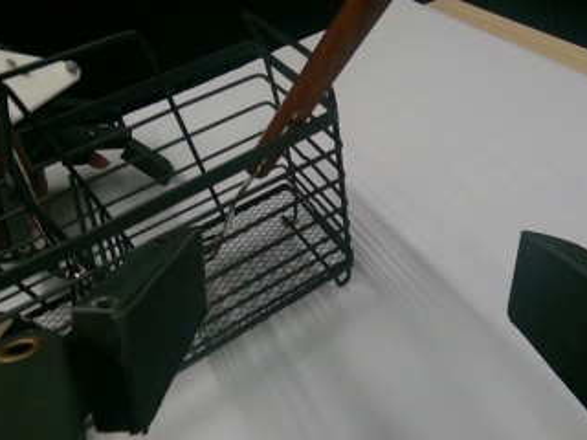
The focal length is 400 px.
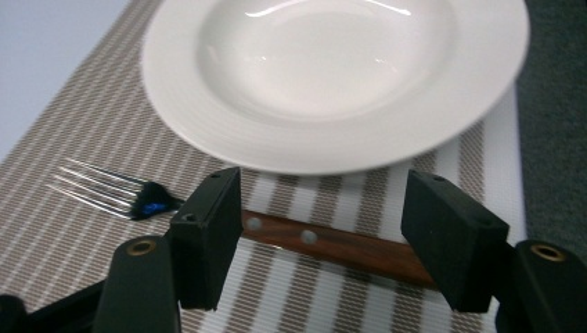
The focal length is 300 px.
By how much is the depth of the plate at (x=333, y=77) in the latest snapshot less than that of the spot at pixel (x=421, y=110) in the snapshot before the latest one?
0.155 m.

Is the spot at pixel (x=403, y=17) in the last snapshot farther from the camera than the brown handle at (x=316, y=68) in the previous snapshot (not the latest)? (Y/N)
Y.

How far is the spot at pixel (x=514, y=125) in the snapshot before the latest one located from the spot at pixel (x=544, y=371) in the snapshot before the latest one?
Approximately 0.200 m.

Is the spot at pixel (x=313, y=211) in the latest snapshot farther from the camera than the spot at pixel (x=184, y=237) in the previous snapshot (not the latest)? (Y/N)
Y.

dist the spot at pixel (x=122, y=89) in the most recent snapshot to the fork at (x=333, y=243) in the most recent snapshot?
Approximately 0.185 m.

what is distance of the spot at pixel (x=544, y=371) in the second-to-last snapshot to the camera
Approximately 0.193 m.

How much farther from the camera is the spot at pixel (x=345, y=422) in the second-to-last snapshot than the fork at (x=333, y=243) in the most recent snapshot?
0.061 m.

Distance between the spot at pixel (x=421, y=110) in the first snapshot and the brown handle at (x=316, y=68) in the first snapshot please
Approximately 0.248 m.

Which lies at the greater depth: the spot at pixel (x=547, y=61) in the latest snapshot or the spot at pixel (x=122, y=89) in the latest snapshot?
The spot at pixel (x=547, y=61) in the latest snapshot.

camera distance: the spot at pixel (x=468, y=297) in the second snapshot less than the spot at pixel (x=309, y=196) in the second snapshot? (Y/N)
Y.

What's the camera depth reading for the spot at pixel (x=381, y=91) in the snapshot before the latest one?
Approximately 0.370 m.

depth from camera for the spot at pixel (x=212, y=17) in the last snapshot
Approximately 0.199 m.

